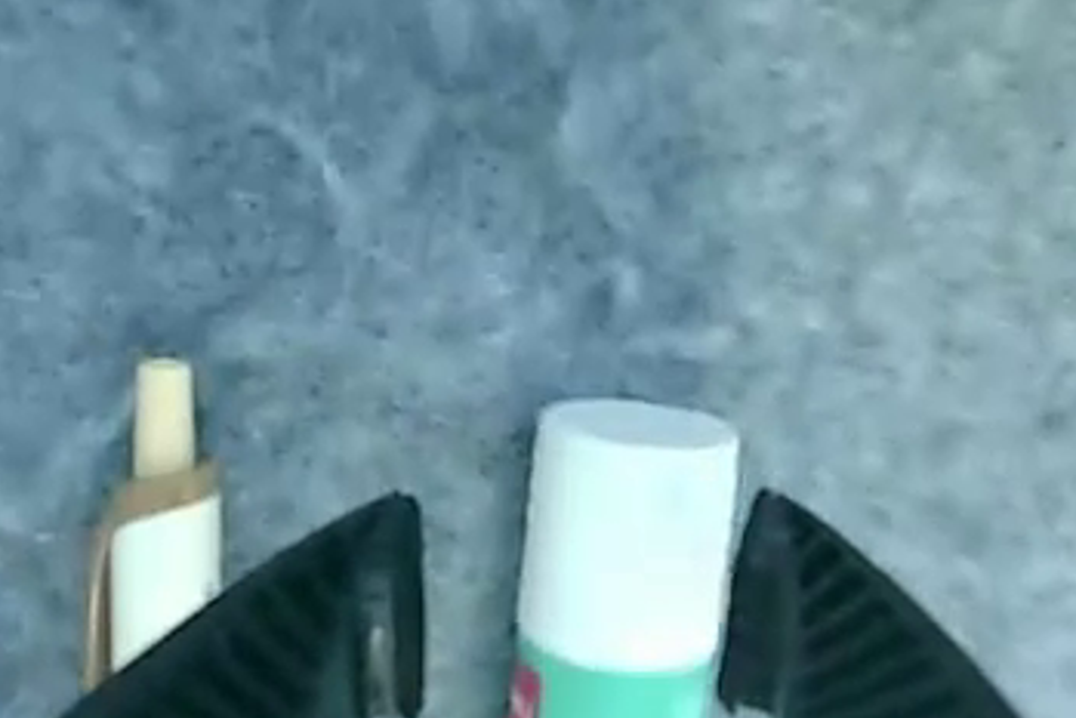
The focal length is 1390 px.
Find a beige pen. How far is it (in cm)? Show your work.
Position in the image: (158, 559)
Edges: (102, 521), (222, 525)
Apparent size = √((222 - 102)² + (525 - 521)²) = 120 px
Physical size ≈ 1.2 cm
Distance from the camera = focal length · physical size / apparent size = 1390 · 1.2 / 120 = 13.9 cm
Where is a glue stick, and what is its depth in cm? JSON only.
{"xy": [611, 679], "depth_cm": 13.5}
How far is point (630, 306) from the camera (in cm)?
14.7
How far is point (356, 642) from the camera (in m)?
0.116
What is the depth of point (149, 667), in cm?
10.3
